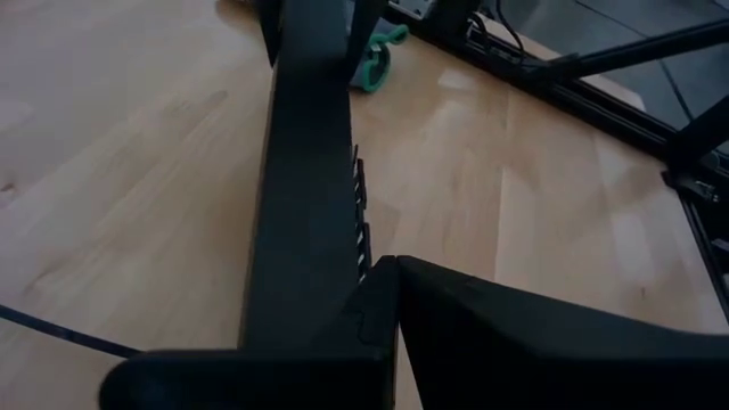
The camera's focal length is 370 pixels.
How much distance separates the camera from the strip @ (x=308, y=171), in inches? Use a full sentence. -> Seen from the camera, the strip @ (x=308, y=171) lies at a depth of 7.0 in.
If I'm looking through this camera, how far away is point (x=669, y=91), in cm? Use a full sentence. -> Point (x=669, y=91) has a depth from the camera of 314.4 cm.
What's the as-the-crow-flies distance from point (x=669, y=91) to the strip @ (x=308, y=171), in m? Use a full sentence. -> A string stretched from point (x=669, y=91) to the strip @ (x=308, y=171) would measure 4.088 m.
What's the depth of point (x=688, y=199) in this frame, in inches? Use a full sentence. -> The estimated depth of point (x=688, y=199) from the camera is 18.4 in.
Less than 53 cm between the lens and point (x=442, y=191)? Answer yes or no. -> yes
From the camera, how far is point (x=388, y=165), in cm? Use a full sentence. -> The range from the camera to point (x=388, y=165) is 32.4 cm.
